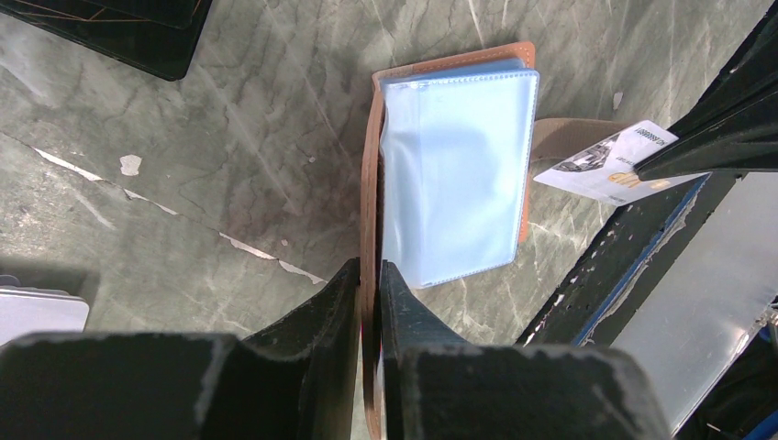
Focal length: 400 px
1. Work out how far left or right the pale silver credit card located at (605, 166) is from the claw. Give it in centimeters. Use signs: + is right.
+10.7
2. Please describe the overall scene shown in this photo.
A black gripper holds an open brown card holder with clear plastic sleeves above a worn, grey marble-patterned surface. On the right, another black gripper holds a pale card beside the card holder. A dark flat object and a pale object with rounded corners are partly visible at the left edge.
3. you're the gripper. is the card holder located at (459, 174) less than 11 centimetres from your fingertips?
yep
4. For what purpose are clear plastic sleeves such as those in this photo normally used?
They are normally used to store and protect cards while keeping them visible.
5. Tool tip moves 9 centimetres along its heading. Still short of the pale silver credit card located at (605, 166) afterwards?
nope
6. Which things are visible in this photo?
Visible are a brown card holder with clear sleeves, a pale card, black grippers, a grey marble-patterned surface, a dark flat object, a pale object with rounded corners and a grey panel.
